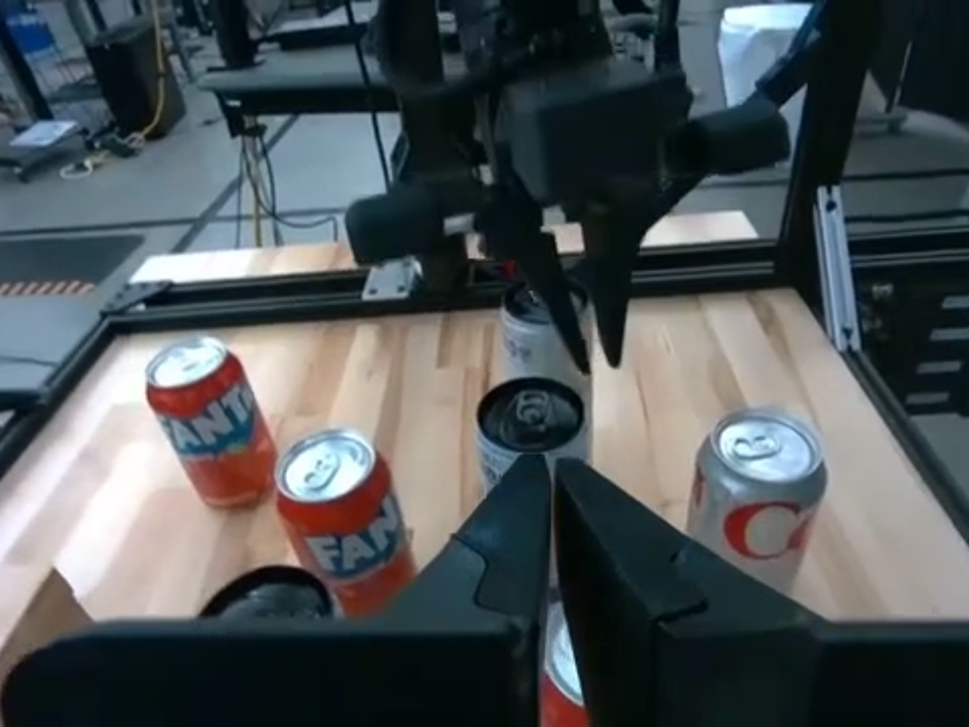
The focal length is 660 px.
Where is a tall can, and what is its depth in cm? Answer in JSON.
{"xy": [760, 461], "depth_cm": 33.1}
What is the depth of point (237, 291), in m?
0.736
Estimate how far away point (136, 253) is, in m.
2.791
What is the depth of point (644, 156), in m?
0.221
